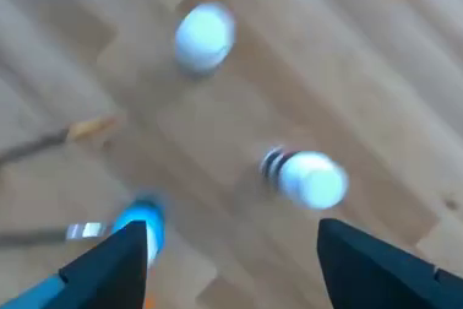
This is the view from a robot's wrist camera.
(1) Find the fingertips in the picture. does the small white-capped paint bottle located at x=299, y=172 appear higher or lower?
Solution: higher
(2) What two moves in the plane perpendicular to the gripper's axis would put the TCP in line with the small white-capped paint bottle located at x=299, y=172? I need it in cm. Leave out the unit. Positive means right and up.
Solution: +4.9, -3.5
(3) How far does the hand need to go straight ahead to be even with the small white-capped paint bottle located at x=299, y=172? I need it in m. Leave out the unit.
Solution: 0.133
